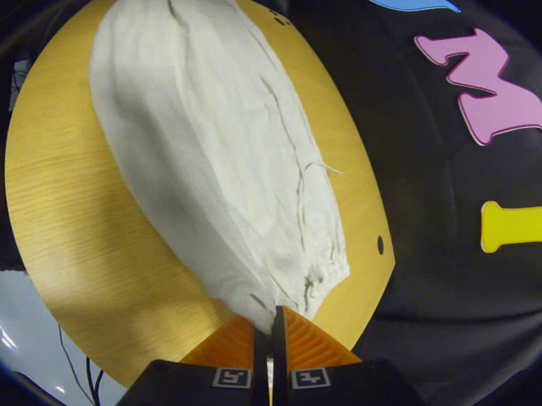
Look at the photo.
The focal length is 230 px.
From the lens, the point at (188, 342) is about 14 cm away.
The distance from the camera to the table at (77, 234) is 10 cm.
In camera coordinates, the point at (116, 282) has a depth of 11 cm.
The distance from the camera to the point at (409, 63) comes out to 42 cm.
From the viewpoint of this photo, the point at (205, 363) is 7 cm away.
